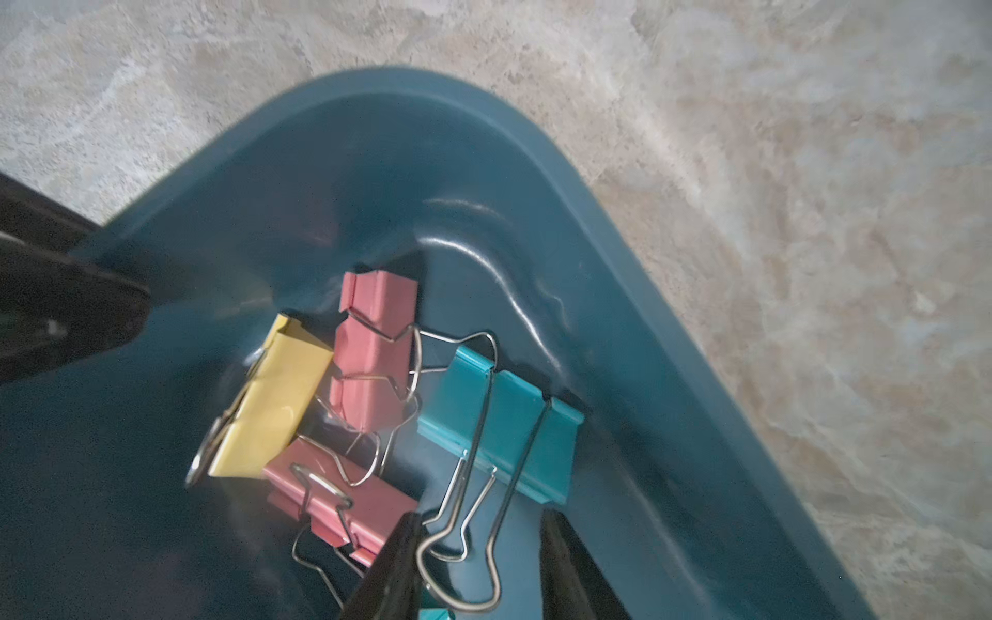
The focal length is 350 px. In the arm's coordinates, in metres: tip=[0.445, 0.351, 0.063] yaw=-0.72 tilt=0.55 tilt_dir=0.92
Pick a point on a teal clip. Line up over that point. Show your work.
Teal clip: pixel (499, 423)
Going straight down, the gripper lands at: (487, 480)
Error right in the image ≈ 0.005 m
Error up in the image ≈ 0.022 m
Image right, in the arm's axes = (cos(yaw), sin(yaw)) = (cos(-0.72), sin(-0.72)) = (0.752, -0.659)
Image up, in the arm's axes = (-sin(yaw), cos(yaw)) = (0.659, 0.752)
Move = error right * image right + error up * image up = 0.005 * (0.752, -0.659) + 0.022 * (0.659, 0.752) = (0.018, 0.013) m
New position = tip + move = (0.445, 0.351) + (0.018, 0.013) = (0.463, 0.364) m
Distance to move = sqrt(0.018^2 + 0.013^2) = 0.022 m
Lined up before the move (within 0.02 m)? 0.022 >= 0.02, so no
